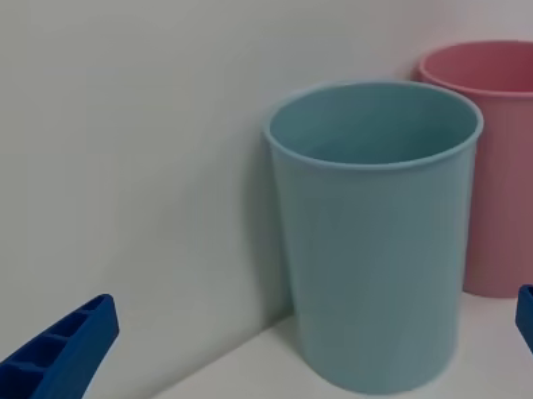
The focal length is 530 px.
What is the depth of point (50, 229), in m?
0.374
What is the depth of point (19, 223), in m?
0.360
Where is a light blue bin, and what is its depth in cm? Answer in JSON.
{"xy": [374, 205], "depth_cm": 35.7}
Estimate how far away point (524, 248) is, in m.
0.509
